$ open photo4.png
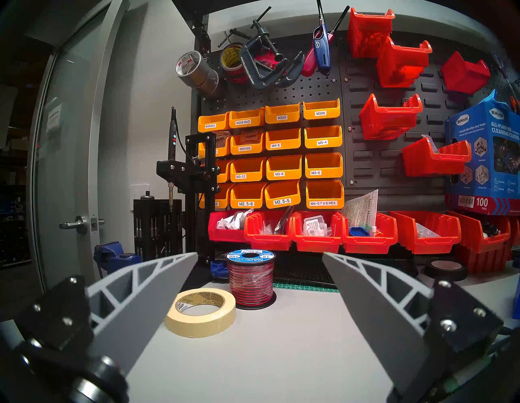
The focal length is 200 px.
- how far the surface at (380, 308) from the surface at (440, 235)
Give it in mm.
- ~464 mm
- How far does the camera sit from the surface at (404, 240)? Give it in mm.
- ~385 mm
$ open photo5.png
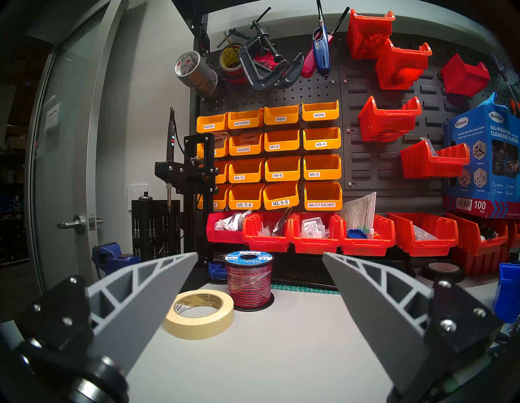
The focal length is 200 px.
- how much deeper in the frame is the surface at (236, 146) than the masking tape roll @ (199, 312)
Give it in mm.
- ~227 mm
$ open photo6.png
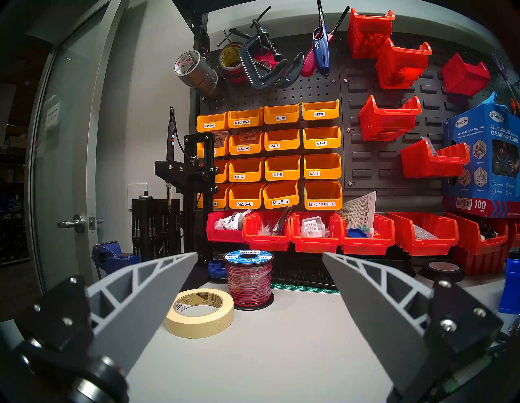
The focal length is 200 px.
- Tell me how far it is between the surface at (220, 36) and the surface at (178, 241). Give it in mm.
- ~845 mm
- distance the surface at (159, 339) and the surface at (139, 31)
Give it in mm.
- ~1391 mm
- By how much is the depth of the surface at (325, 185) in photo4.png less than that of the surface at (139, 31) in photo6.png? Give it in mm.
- 360 mm
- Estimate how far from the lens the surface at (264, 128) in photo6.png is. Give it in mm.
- ~547 mm
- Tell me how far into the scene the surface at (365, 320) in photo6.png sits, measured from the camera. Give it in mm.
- ~72 mm
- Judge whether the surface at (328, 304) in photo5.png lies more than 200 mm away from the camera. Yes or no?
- Yes
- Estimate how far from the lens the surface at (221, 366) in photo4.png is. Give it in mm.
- ~205 mm
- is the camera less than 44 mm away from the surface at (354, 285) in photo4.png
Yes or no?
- No
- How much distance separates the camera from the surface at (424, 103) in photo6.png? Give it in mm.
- ~475 mm
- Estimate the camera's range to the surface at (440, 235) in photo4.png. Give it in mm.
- ~368 mm
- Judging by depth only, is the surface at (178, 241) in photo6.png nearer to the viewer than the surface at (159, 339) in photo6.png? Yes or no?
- No
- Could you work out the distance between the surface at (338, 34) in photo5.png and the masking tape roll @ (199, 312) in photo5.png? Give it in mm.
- ~818 mm
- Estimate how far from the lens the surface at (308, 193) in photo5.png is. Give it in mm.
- ~511 mm
